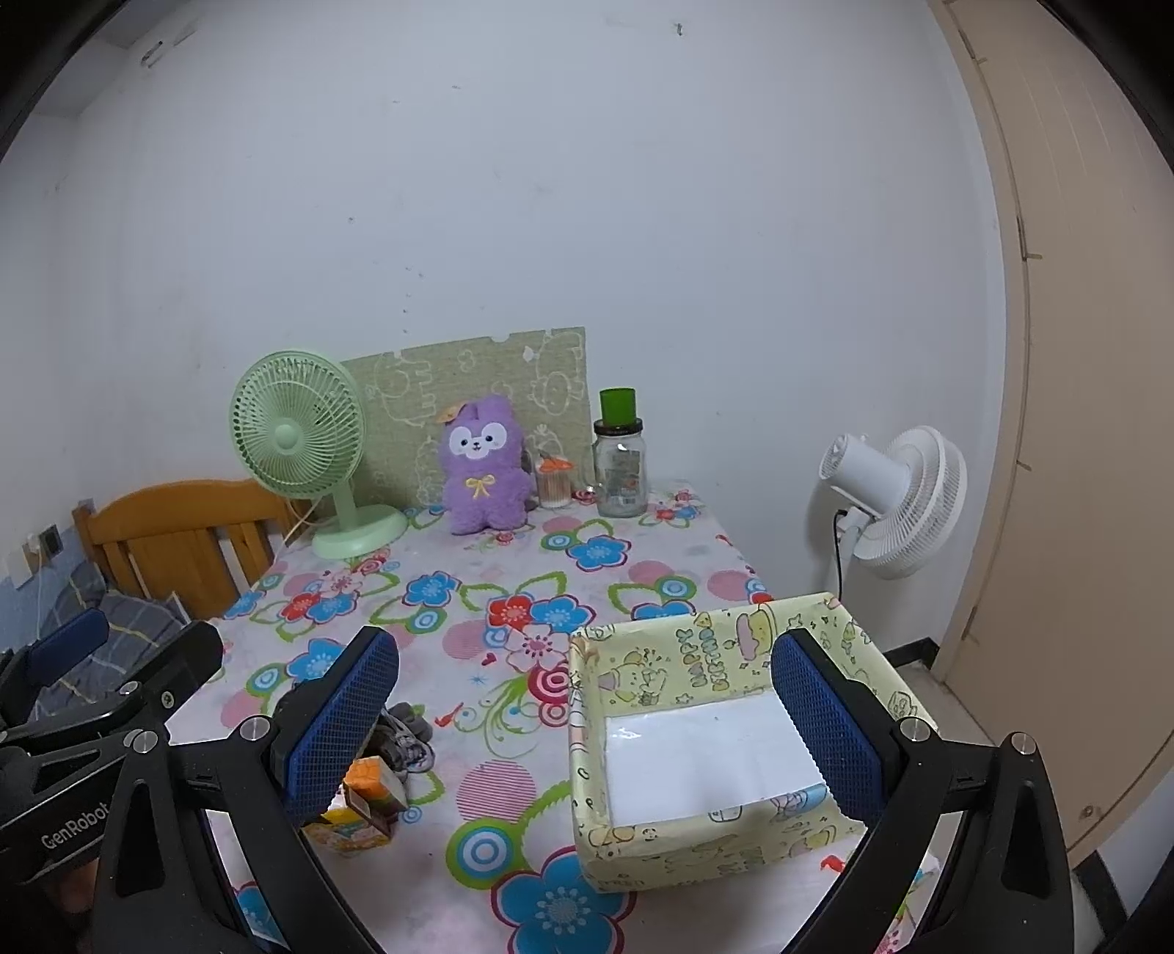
Q: so where's the purple toy relative to the camera? x, y, z please, in mm, axes x right, y up, z backward.
A: -143, 26, -657
